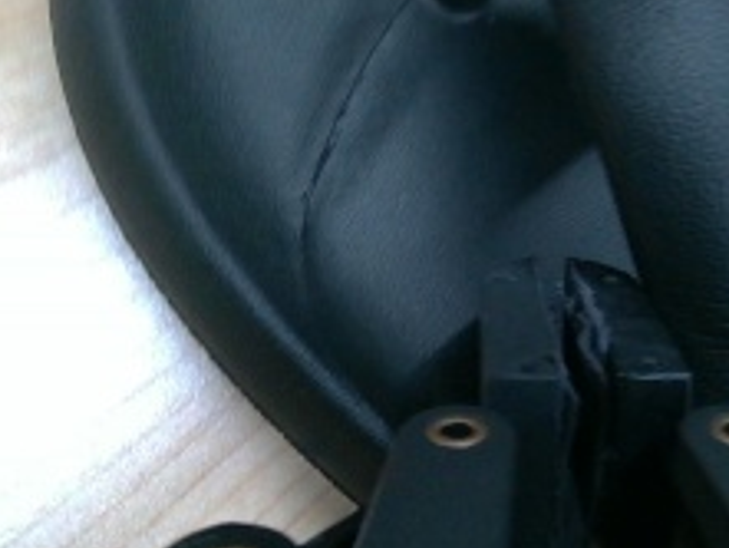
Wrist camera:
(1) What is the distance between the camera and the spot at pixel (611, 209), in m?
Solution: Approx. 0.126 metres.
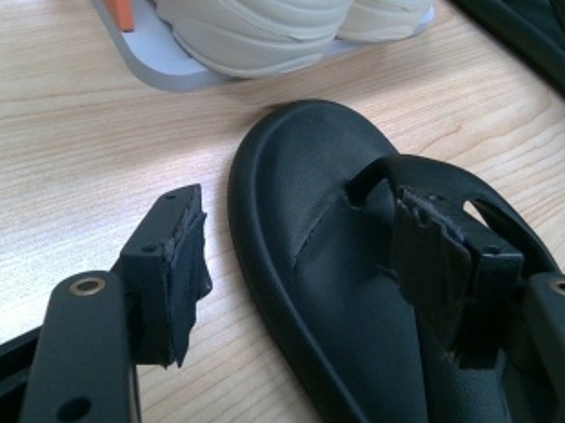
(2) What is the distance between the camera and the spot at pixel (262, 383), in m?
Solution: Approx. 0.159 metres.
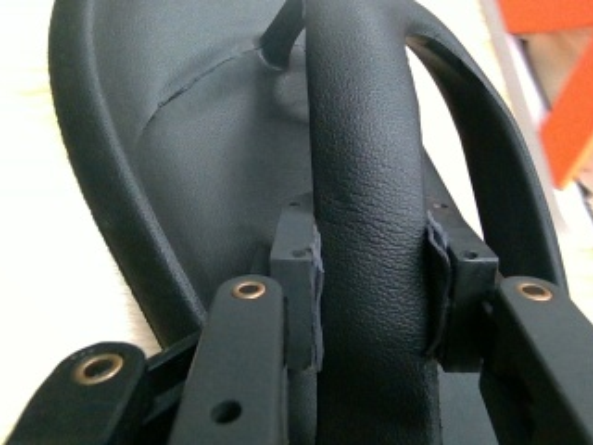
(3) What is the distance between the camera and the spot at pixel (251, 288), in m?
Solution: Approx. 0.073 metres.
